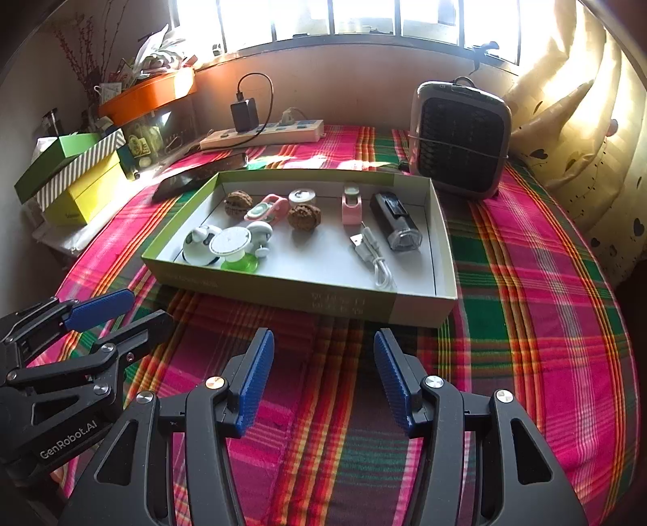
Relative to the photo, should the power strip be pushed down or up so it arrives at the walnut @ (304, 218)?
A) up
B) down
B
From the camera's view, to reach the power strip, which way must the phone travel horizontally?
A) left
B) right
B
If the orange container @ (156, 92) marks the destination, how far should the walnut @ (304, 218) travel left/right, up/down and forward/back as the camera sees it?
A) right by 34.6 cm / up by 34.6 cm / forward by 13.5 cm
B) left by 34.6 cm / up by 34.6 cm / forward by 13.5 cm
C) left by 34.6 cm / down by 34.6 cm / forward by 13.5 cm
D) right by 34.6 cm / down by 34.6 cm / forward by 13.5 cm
B
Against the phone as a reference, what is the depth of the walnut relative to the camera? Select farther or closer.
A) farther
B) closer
B
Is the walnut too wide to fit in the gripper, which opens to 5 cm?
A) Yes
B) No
B
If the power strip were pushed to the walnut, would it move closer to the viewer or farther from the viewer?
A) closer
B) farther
A
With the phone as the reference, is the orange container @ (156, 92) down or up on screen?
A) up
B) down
A
